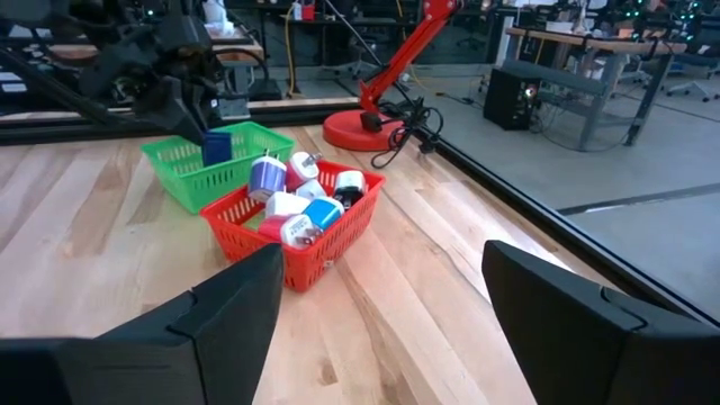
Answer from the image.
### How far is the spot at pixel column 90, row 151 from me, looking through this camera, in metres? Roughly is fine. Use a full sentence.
The range from the camera to the spot at pixel column 90, row 151 is 0.55 metres.

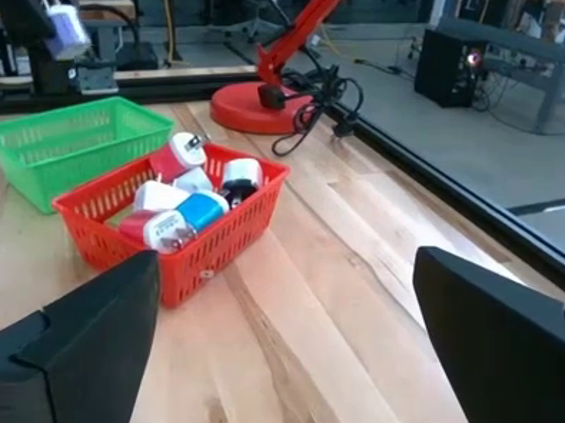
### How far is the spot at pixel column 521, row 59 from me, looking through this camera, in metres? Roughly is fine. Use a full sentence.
The range from the camera to the spot at pixel column 521, row 59 is 3.27 metres.

